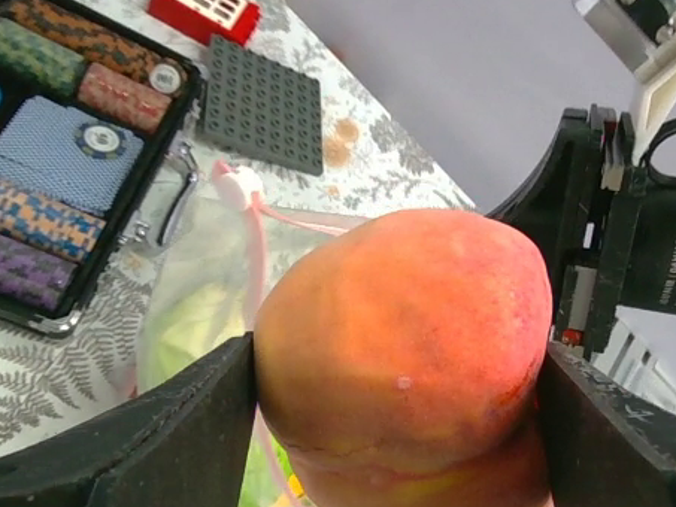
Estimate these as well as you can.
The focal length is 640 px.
Give the pixel coordinates of the orange-red round fruit.
(403, 372)
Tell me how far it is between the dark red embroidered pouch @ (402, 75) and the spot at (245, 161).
Not in the image
Find a red brick and give the pixel.
(202, 0)
does the spot at (579, 328) sit closer to the lens than the spot at (367, 443) does
No
Locate a grey baseplate and estimate the distance from the camera (cm).
(263, 103), 67.1 centimetres
